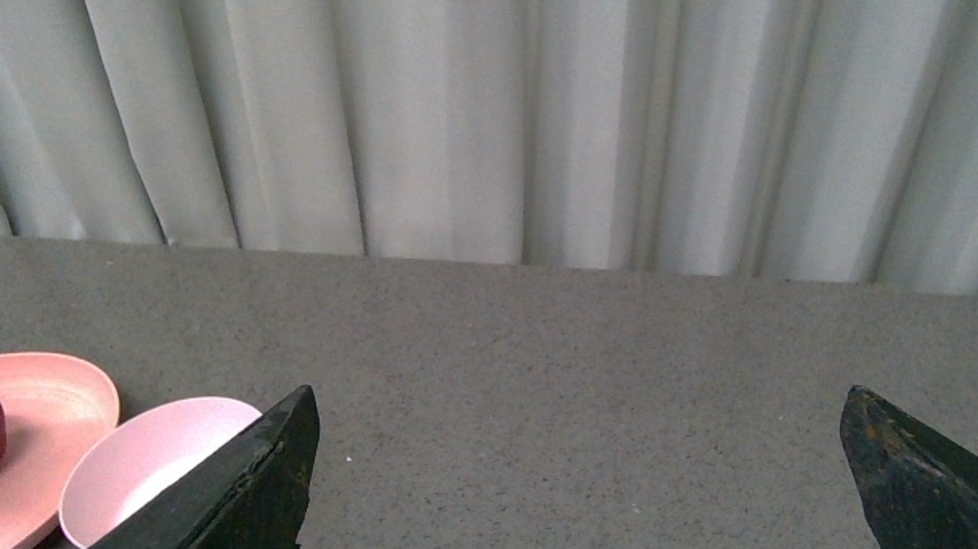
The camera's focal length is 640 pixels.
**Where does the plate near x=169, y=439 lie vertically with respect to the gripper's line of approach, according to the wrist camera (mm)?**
Should be 256 mm down.

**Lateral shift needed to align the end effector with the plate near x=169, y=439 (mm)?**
Just about 245 mm to the left.

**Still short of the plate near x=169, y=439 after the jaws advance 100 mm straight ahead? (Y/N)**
Y

